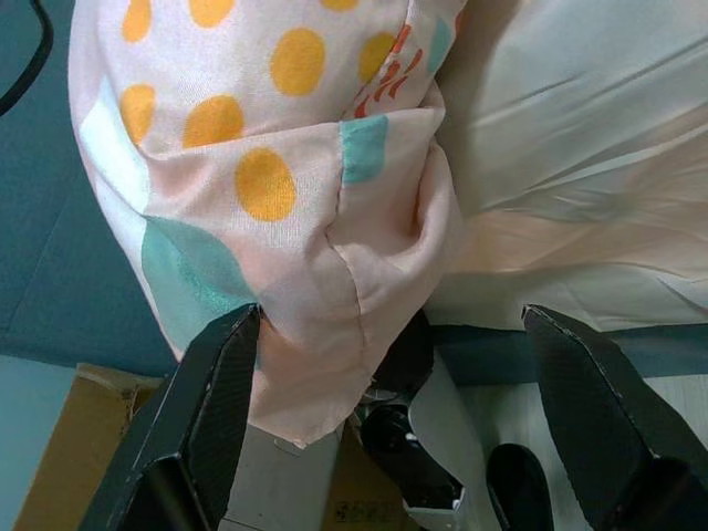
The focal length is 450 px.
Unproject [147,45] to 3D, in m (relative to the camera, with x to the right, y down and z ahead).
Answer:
(-0.052, -0.054, 0.112)

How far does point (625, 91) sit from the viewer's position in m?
0.160

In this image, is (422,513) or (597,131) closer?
(597,131)

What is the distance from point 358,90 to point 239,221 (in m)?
0.044

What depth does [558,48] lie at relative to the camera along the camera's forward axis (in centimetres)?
15.7

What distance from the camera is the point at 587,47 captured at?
6.05 inches

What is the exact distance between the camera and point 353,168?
105 mm

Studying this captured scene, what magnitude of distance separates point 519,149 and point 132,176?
153 mm

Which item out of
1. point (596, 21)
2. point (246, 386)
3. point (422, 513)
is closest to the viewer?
point (246, 386)

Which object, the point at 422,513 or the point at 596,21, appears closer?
the point at 596,21

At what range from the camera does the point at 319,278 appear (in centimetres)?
10.6

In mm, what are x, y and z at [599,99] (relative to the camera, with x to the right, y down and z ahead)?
(92, -60, 165)

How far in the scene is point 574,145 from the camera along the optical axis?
7.21 inches

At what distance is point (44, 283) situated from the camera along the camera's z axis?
481 mm

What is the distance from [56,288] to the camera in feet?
1.594

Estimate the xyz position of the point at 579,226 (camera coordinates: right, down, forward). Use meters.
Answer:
(0.117, -0.017, 0.229)

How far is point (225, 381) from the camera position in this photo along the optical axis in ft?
0.273

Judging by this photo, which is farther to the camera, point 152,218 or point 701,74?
point 701,74

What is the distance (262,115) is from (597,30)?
121 mm

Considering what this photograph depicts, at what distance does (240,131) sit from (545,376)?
0.300 ft

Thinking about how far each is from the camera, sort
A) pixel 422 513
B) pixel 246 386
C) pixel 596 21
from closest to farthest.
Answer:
pixel 246 386, pixel 596 21, pixel 422 513

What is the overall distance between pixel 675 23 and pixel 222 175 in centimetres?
14.9
